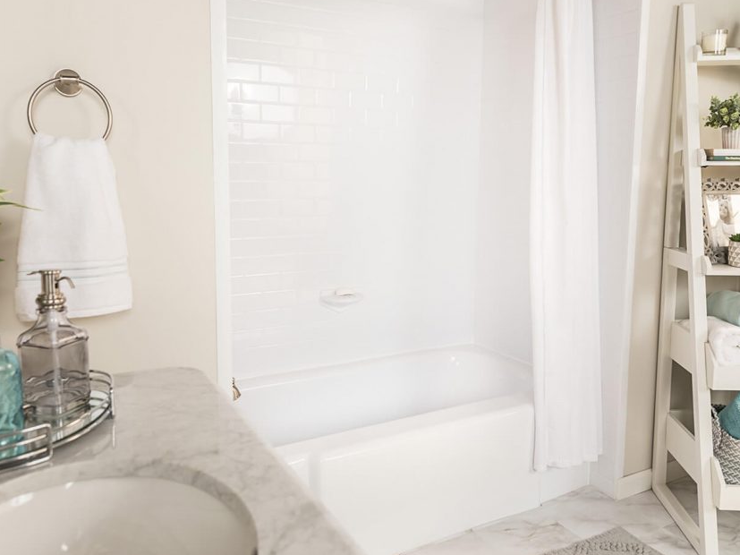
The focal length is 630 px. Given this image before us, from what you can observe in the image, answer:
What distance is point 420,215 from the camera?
2.99m

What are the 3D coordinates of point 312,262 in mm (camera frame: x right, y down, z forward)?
(-248, -63, 2743)

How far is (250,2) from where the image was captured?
2.47m

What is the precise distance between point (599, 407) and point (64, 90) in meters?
2.10

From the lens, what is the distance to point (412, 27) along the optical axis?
2848mm

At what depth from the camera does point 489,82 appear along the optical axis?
299 cm

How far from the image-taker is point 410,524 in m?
2.11

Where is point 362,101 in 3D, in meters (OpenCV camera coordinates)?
(-0.03, -0.76, 2.78)

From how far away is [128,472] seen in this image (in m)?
0.83

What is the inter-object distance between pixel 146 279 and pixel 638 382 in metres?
1.89

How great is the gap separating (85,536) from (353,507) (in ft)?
4.23

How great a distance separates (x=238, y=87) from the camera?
8.16ft

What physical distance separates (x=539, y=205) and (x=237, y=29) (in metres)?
1.32

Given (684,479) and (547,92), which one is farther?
(684,479)

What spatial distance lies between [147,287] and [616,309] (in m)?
1.71

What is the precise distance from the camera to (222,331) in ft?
5.90

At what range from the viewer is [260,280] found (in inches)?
104

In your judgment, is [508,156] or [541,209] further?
[508,156]

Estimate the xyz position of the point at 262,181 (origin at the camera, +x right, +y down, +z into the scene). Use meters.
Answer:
(-0.43, -0.39, 2.58)

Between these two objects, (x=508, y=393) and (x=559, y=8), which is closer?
(x=559, y=8)

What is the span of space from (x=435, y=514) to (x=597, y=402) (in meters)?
0.78
